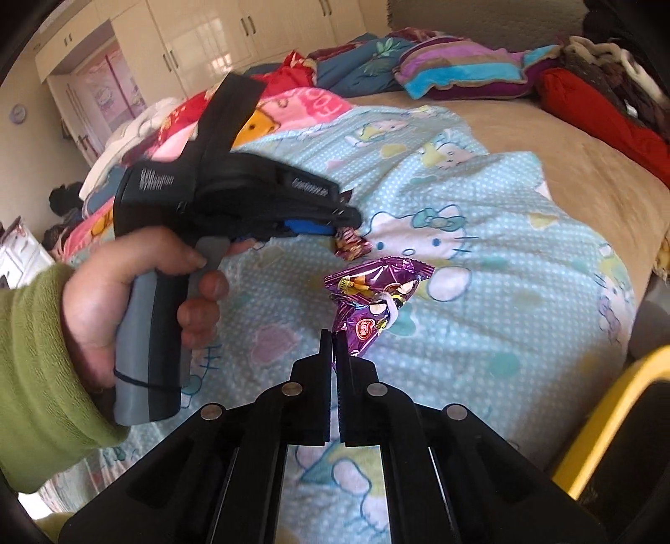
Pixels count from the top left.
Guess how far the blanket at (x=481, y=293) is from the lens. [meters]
Around 0.157 meters.

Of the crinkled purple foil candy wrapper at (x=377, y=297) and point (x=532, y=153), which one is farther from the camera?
Point (x=532, y=153) is deeper.

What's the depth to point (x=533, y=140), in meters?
About 0.289 meters.

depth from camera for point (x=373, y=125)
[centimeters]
Roughly 35.6 centimeters from the viewpoint.

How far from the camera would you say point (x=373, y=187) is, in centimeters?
Around 24.8 centimeters.

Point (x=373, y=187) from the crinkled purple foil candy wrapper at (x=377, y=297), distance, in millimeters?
That's roughly 149 millimeters.

